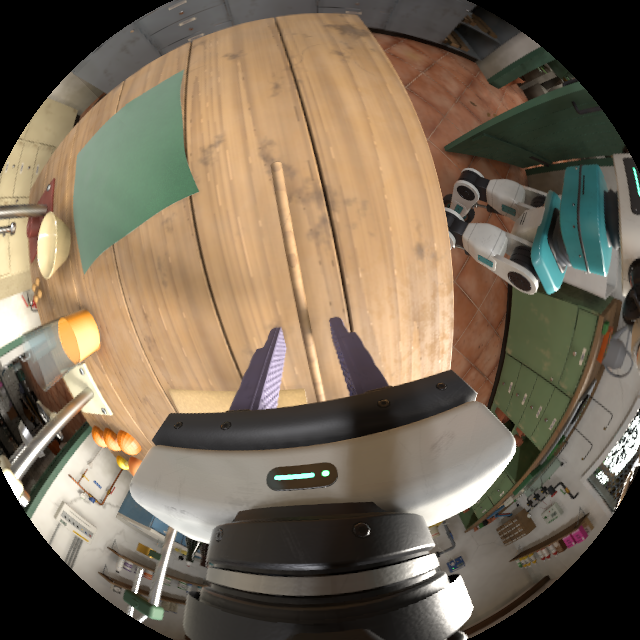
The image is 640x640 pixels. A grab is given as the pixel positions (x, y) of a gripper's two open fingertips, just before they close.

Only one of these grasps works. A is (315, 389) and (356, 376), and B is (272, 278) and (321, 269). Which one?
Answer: B

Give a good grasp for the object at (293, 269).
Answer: [[284, 290], [315, 285]]

